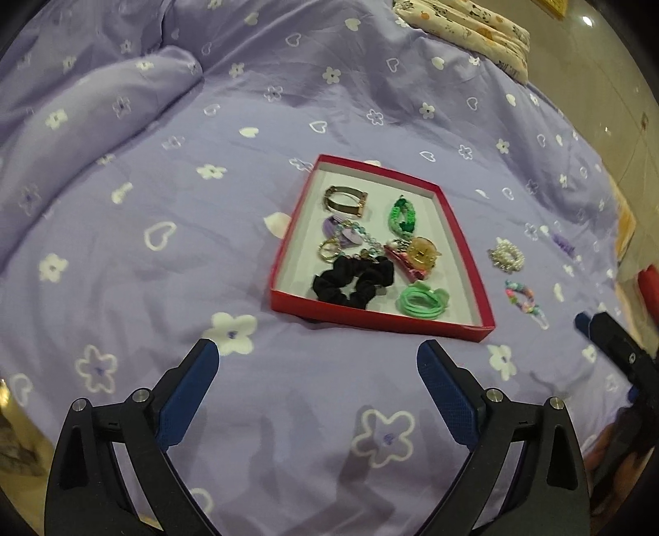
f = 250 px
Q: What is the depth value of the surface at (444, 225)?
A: In this image, the depth of the surface at (444, 225) is roughly 34.3 cm.
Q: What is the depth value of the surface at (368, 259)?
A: In this image, the depth of the surface at (368, 259) is roughly 24.9 cm.
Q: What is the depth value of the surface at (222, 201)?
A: In this image, the depth of the surface at (222, 201) is roughly 29.1 cm.
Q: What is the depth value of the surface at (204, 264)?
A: In this image, the depth of the surface at (204, 264) is roughly 22.2 cm.
